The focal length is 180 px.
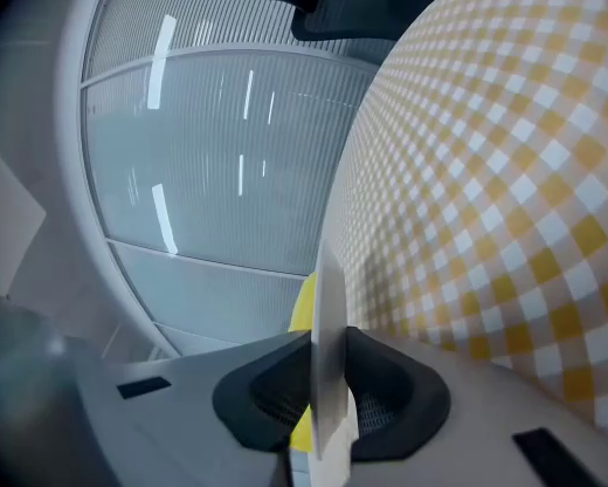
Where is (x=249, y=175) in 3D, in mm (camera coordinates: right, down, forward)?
(-244, -299, 752)

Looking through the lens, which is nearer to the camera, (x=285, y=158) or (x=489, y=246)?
(x=489, y=246)

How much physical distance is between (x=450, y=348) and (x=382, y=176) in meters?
0.185

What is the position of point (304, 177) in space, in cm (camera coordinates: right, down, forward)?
(-0.2, -28.4, 74.0)

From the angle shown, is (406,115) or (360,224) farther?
(360,224)

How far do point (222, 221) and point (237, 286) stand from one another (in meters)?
0.463

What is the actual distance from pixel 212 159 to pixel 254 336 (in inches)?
57.36

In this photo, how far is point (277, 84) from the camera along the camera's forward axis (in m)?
0.546

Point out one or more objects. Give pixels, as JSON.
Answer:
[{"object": "corn", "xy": [301, 307]}, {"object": "thin white plate", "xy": [327, 329]}]

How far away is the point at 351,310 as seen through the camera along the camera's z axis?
0.749 feet

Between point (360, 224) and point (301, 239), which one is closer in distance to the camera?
point (360, 224)

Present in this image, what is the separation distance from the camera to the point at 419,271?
10.3cm

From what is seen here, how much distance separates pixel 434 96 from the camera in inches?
3.70

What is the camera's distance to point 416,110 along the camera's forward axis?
0.395ft

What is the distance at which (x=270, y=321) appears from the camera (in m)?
1.351

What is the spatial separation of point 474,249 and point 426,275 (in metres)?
0.038

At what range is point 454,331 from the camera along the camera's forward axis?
6.4 centimetres

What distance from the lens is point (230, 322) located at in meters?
1.416
